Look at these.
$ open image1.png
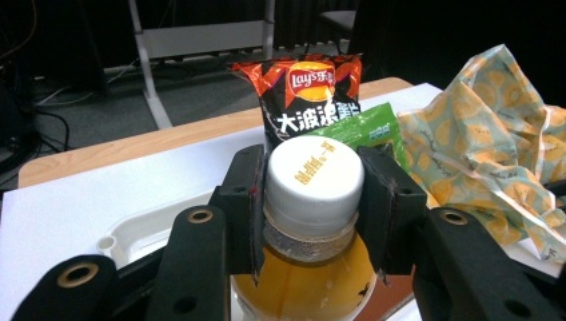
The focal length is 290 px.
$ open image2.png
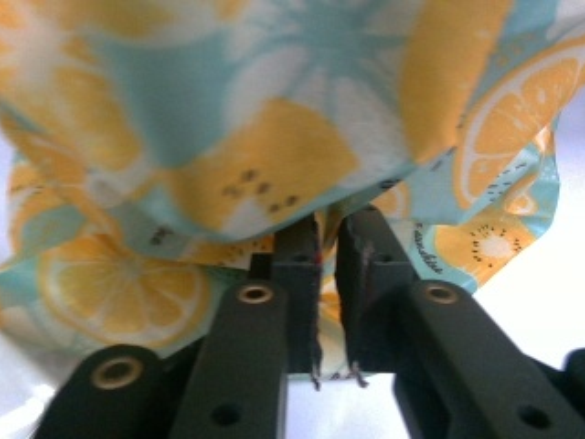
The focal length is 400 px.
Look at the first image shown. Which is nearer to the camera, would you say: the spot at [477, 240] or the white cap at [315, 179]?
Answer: the spot at [477, 240]
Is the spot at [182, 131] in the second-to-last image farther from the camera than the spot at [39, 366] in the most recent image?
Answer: yes
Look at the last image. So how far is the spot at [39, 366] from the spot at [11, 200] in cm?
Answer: 5.4 cm
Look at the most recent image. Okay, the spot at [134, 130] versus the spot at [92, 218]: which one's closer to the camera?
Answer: the spot at [134, 130]
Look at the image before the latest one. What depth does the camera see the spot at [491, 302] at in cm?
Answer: 4.7 cm
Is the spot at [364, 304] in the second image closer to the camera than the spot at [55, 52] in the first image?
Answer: yes
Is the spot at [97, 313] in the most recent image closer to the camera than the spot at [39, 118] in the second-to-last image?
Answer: yes
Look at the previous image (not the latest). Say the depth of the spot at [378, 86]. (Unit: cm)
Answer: 70.6 cm
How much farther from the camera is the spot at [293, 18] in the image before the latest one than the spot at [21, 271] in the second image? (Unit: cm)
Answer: 216.7 cm
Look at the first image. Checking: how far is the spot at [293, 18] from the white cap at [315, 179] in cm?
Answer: 245.5 cm
